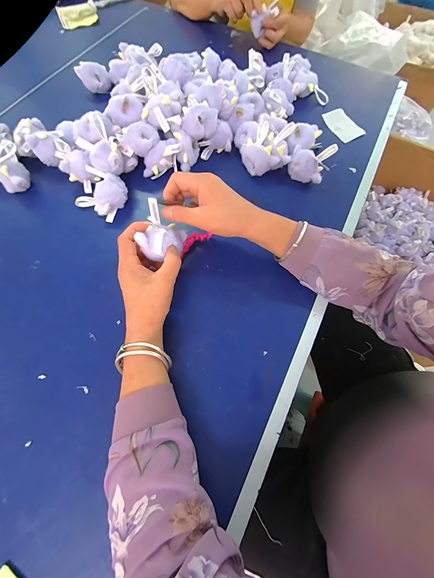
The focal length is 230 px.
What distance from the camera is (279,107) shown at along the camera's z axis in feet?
1.578

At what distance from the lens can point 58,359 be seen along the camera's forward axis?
1.059 feet

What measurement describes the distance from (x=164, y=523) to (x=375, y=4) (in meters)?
1.763

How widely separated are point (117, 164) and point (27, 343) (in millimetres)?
312

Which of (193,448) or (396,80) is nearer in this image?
(193,448)

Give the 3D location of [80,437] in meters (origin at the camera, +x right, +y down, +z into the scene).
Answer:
(-0.172, 0.188, 0.295)

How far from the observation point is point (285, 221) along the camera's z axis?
0.322 meters

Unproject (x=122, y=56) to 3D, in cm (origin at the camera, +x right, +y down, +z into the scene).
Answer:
(-21.7, -53.5, 53.9)

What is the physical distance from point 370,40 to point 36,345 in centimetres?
119.3

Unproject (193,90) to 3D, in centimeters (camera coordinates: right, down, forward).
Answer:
(-4.5, -37.8, 44.6)

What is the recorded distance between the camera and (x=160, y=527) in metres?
0.206

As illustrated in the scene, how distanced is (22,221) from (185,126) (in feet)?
1.086

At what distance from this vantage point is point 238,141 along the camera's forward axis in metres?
0.451

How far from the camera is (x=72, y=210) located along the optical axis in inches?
16.28

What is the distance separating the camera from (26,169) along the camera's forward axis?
1.365ft

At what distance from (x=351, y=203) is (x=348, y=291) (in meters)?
0.214

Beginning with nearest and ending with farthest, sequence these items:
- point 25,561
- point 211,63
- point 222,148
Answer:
1. point 25,561
2. point 222,148
3. point 211,63

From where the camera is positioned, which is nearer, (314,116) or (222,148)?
(222,148)

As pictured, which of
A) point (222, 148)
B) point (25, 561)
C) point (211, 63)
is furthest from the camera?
point (211, 63)

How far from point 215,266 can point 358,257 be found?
0.669 ft

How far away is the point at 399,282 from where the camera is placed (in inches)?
12.14

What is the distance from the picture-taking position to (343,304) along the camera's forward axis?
13.57 inches

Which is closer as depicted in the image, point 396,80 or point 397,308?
point 397,308
